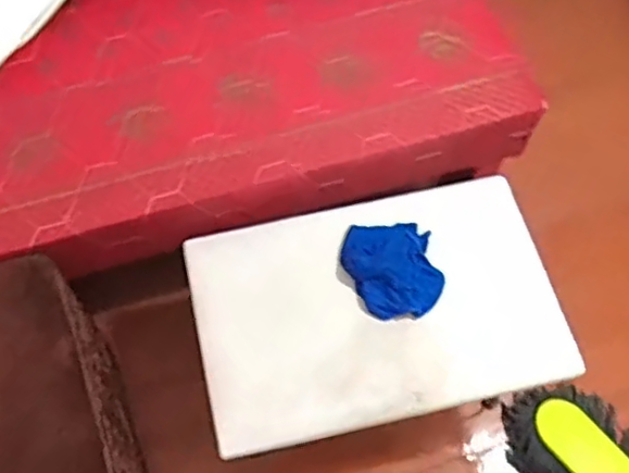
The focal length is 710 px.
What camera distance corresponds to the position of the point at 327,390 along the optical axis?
92.4 cm

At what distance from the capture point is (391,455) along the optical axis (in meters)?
1.208

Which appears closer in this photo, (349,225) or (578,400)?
(349,225)

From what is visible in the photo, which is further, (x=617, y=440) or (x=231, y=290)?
(x=617, y=440)

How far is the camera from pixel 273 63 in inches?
43.04

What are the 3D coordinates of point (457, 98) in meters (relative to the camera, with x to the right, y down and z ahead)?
(0.208, -0.201, 1.034)

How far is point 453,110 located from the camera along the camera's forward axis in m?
1.028

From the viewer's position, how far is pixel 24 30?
1043 mm

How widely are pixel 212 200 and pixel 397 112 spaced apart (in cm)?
29.1

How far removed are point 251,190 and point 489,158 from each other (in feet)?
1.199

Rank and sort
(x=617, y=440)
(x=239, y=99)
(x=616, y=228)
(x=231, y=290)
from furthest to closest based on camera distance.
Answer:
(x=616, y=228), (x=617, y=440), (x=239, y=99), (x=231, y=290)

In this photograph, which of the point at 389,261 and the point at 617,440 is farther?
the point at 617,440

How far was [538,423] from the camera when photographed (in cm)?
118.4

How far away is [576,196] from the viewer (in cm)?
151.9

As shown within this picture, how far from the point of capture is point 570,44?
4.981 feet

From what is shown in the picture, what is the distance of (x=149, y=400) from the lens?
1219mm

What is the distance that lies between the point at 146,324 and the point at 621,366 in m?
0.902

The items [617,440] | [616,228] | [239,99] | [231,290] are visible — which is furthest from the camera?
[616,228]

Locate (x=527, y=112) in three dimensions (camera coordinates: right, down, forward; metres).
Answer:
(0.304, -0.177, 1.020)

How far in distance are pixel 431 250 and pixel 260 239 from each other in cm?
24.1

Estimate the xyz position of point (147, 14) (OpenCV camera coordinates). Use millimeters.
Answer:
(-258, -341, 1078)

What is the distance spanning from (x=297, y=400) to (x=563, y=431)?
505 mm

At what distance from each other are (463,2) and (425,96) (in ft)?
0.604
